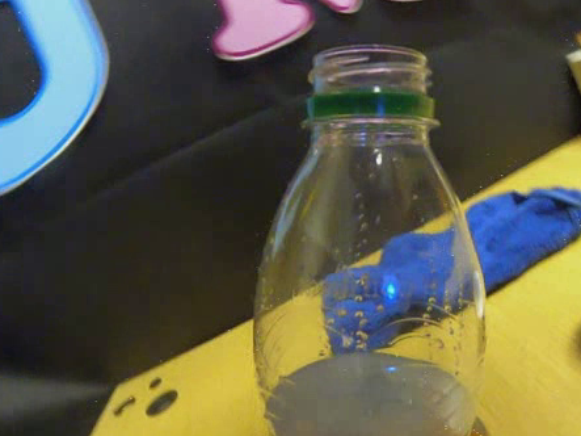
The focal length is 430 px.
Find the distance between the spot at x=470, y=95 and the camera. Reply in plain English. Seen from the camera, the spot at x=470, y=95 lies at a depth of 50.9cm.
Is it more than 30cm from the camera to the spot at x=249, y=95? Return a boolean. True
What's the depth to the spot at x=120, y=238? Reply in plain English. The camera is separated from the spot at x=120, y=238 by 48.3cm.
